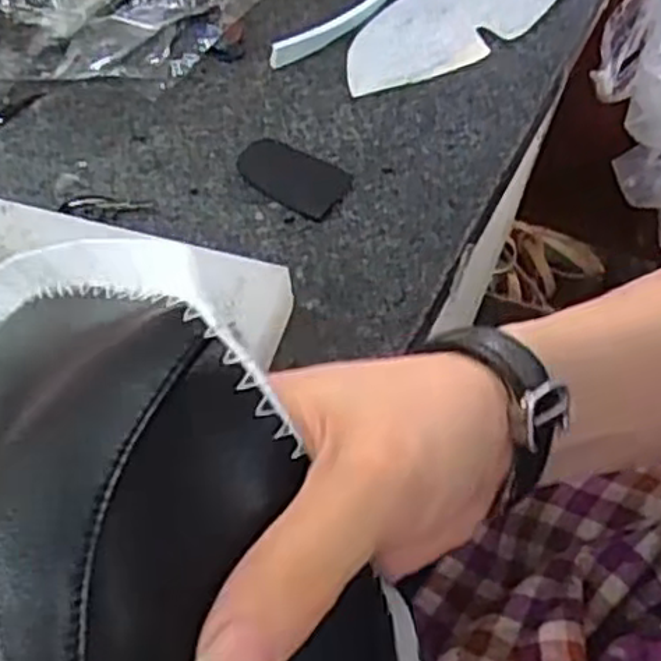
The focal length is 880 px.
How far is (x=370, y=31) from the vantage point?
43.0cm

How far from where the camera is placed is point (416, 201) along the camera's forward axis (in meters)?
0.372

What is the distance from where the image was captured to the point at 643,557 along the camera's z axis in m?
0.438

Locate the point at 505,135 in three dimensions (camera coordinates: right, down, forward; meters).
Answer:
(0.078, -0.087, 0.390)

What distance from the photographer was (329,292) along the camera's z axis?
0.349m

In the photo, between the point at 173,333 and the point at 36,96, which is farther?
the point at 36,96

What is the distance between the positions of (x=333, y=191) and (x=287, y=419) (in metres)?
0.196

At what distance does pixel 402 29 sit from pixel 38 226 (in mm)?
206

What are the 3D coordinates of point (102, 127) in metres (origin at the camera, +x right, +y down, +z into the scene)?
(-0.106, -0.095, 0.401)

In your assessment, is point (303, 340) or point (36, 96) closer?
point (303, 340)

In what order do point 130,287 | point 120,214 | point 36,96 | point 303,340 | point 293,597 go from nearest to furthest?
point 293,597 < point 130,287 < point 303,340 < point 120,214 < point 36,96

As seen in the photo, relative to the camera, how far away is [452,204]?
371 millimetres

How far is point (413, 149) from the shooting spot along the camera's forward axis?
38.8cm

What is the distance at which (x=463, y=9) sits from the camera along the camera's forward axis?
0.432 meters

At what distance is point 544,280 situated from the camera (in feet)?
3.420

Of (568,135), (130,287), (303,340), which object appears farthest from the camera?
(568,135)

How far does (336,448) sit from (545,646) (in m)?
0.255

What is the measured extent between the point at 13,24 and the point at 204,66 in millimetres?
95

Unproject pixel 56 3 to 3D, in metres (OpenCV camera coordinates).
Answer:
(-0.131, -0.157, 0.409)

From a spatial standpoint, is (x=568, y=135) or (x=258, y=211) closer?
(x=258, y=211)

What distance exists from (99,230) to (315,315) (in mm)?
90

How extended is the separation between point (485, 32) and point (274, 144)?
4.84 inches

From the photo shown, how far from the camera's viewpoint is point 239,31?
0.419 m
